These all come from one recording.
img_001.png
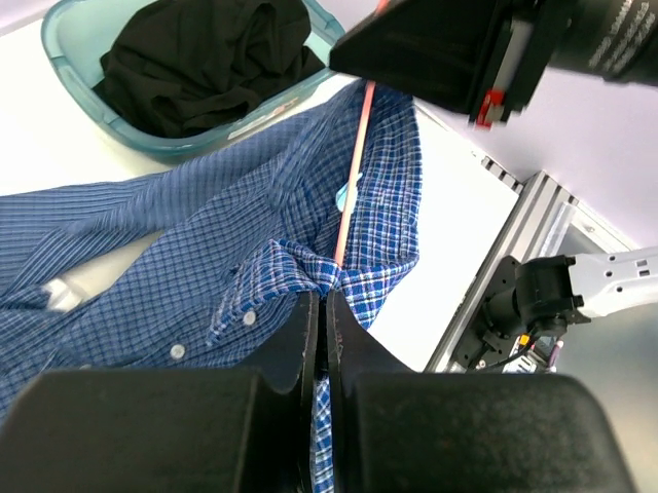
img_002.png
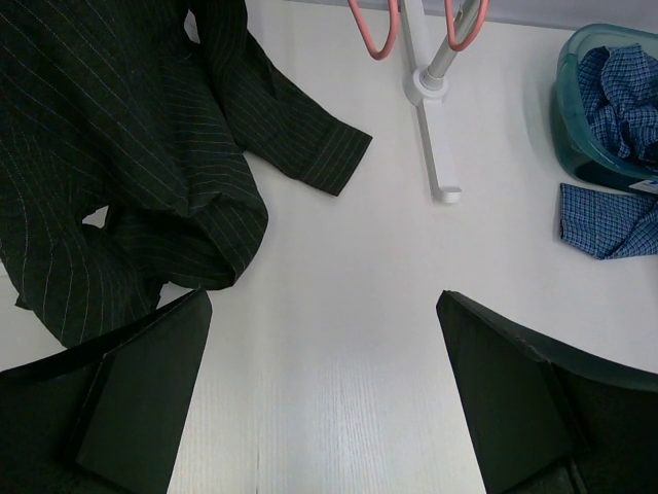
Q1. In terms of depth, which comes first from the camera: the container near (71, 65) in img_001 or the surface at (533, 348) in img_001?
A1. The container near (71, 65) in img_001.

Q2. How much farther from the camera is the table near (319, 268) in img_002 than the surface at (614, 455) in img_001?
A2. 45.3 centimeters.

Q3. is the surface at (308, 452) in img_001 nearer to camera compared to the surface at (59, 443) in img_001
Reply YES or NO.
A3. NO.

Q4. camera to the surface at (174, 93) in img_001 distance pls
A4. 47.8 centimeters.

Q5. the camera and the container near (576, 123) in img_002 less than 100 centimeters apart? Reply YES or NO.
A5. YES.

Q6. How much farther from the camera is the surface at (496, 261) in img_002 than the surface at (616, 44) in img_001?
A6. 36.9 centimeters.

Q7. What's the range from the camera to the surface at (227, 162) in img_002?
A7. 39.1 centimeters.

